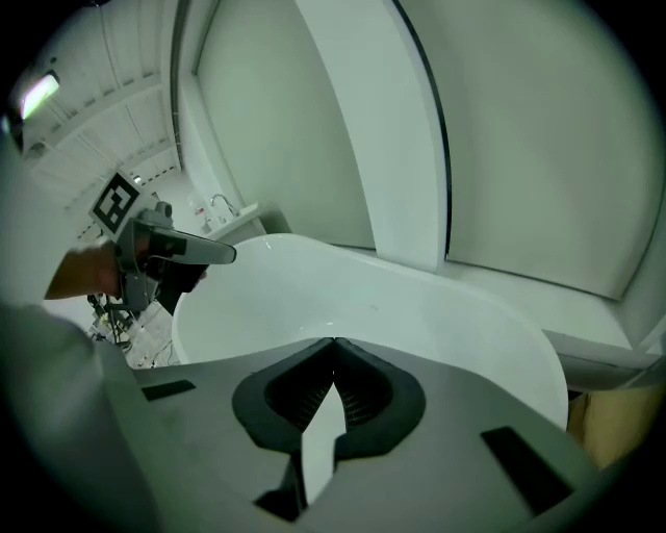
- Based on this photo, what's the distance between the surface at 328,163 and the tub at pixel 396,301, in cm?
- 63.9 centimetres
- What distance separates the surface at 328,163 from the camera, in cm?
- 63.0 centimetres
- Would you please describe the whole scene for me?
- This is a wide, fisheye view looking past a gripper with dark jaws, with something white between them. Beyond it is a glossy white basin next to pale panels with white framing. On the left, a hand holds another grey device with a black-and-white square marker on it, beneath a white ceiling with a bright light.
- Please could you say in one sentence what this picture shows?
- The picture shows a gripper in front of a large white tub, with a person's hand holding a second device with a square marker at the left.
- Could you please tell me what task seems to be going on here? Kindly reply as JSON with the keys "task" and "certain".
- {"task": "working at a white tub with hand-held grippers, possibly cleaning it", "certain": false}
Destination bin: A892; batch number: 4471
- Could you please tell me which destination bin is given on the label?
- The destination bin is A892.
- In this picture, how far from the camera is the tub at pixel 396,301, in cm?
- 51.6 centimetres
